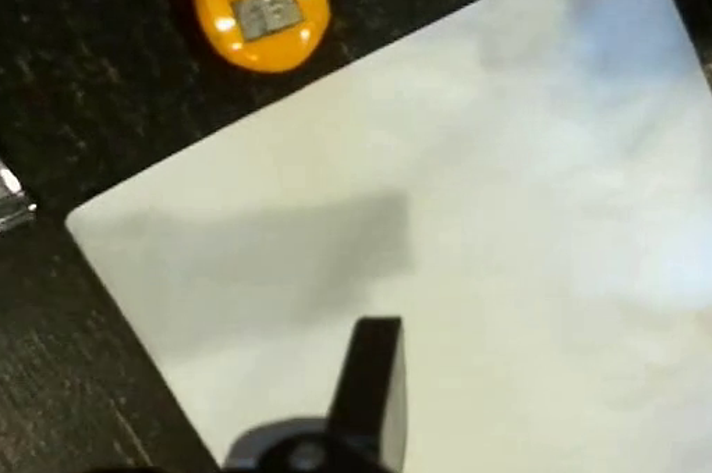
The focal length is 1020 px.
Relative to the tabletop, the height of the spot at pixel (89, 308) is zero centimetres.
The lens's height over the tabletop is twenty-seven centimetres.
